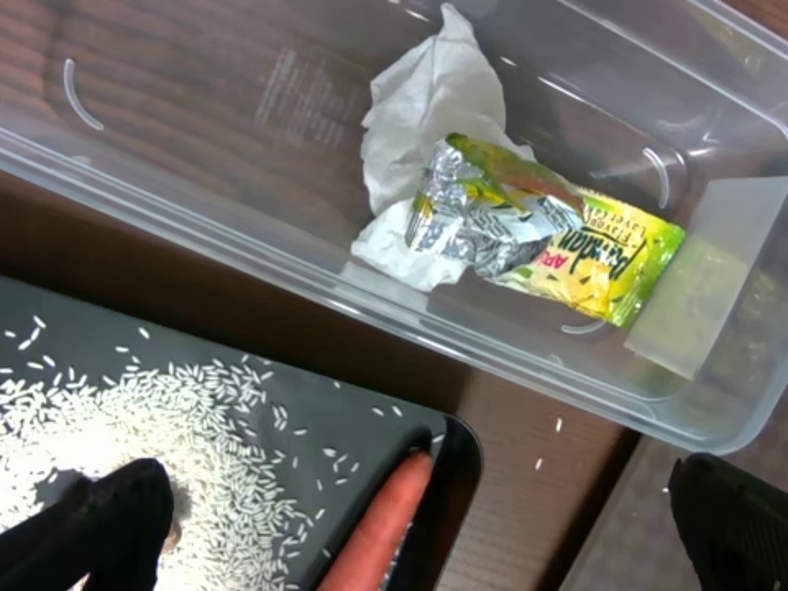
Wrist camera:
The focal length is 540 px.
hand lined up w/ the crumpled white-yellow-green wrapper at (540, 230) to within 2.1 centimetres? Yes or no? No.
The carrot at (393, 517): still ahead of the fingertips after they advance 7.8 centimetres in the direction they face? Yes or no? Yes.
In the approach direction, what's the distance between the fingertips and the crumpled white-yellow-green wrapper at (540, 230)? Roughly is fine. I'd say 10 centimetres.
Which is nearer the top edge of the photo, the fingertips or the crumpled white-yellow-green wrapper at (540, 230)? The crumpled white-yellow-green wrapper at (540, 230) is closer to the top edge than the fingertips.
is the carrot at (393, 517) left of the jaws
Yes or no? Yes.
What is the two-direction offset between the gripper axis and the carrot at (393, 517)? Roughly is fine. It's 1 centimetre left and 14 centimetres down.
